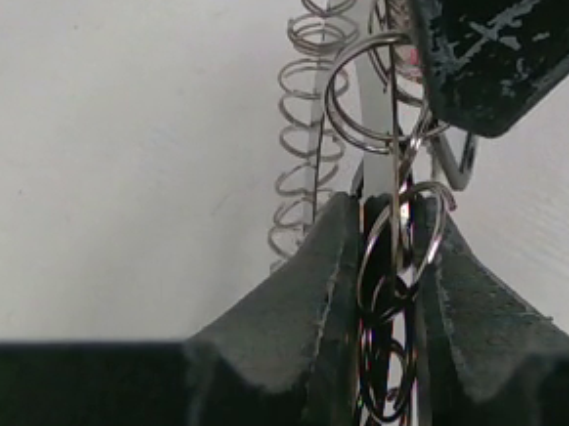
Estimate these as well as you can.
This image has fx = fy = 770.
How far is the spot at (x=517, y=67) to the spot at (x=435, y=249) in inches? Spell it out.
=> one inch
Which one's further back, the spot at (x=26, y=124) or the spot at (x=435, y=249)?
=> the spot at (x=26, y=124)
How far from the camera would you say the spot at (x=517, y=67) is in inches? Spell it out.
=> four inches
What's the camera's distance to the spot at (x=53, y=255) in inches? Spell it out.
=> twelve inches
